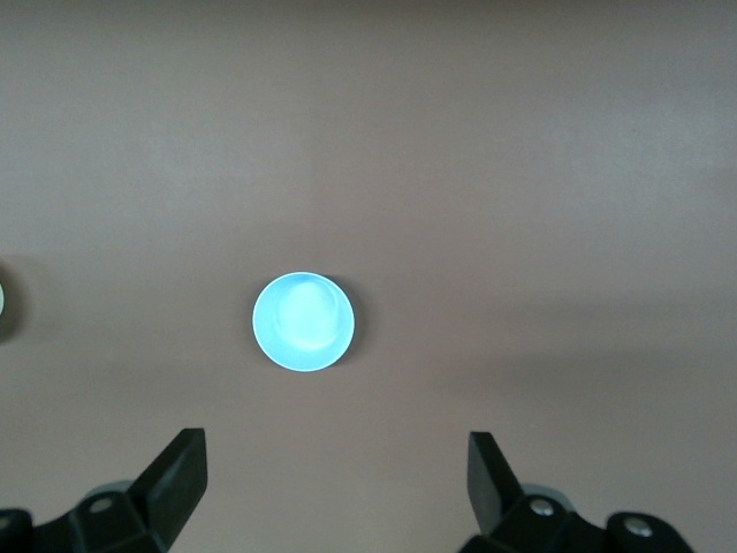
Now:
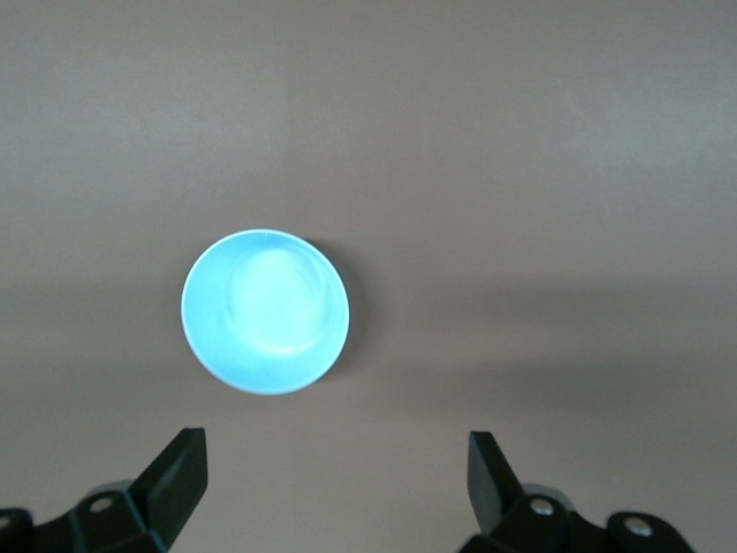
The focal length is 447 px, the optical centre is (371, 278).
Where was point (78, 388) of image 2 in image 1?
[180, 377]
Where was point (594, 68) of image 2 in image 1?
[496, 167]
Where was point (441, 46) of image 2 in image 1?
[403, 158]
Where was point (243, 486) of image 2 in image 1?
[287, 438]
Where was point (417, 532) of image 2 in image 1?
[403, 465]
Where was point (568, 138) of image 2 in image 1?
[483, 209]
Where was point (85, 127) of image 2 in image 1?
[187, 212]
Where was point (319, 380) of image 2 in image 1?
[335, 365]
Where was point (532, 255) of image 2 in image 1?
[466, 281]
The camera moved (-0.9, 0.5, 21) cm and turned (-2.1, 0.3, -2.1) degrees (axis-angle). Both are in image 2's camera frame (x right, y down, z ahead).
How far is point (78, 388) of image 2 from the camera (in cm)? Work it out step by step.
Same point in image 1: (180, 377)
Lens distortion: small
Corrected for the turn = (180, 377) rotated by (2.1, -0.3, 2.1) degrees = (175, 353)
Parallax in x = 175 - 78 = 97 px
Pixels from centre = 175 - 371 = -196 px
Depth = (focal length * move right - pixels from centre * move ahead) / parallax = (447 * (-0.9) - (-196) * 21) / 97 = (-402.3 - (-4116)) / 97 = 3713.7 / 97 = 38.3 cm
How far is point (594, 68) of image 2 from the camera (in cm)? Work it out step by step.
Same point in image 1: (496, 167)
Lens distortion: small
Corrected for the turn = (496, 167) rotated by (2.1, -0.3, 2.1) degrees = (499, 154)
Parallax in x = 499 - 594 = -95 px
Pixels from centre = 499 - 371 = 128 px
Depth = (focal length * move right - pixels from centre * move ahead) / parallax = (447 * (-0.9) - 128 * 21) / (-95) = (-402.3 - 2688) / (-95) = -3090.3 / (-95) = 32.5 cm
